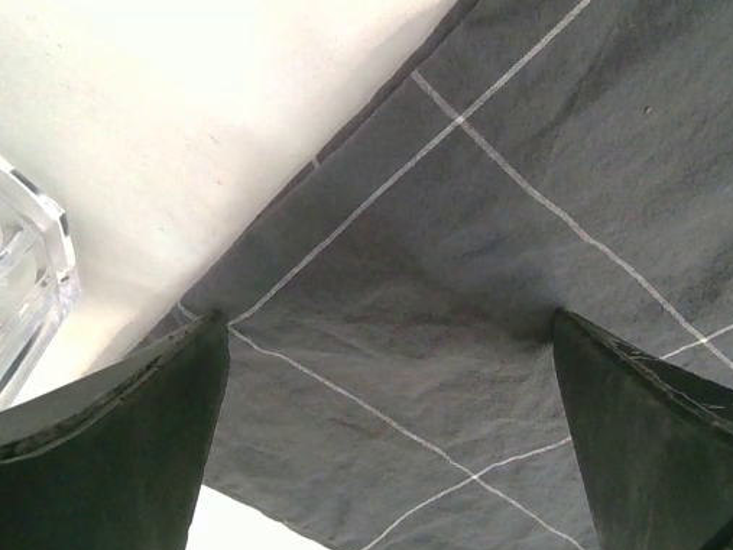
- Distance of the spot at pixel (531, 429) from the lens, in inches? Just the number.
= 6.7
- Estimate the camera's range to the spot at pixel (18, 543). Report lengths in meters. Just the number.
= 0.070
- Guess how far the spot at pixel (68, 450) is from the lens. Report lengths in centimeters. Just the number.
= 7.9
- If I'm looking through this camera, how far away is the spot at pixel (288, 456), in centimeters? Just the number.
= 18.7
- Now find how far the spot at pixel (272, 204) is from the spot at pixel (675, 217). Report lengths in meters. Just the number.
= 0.094
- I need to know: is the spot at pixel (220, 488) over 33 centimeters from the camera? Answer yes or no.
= No
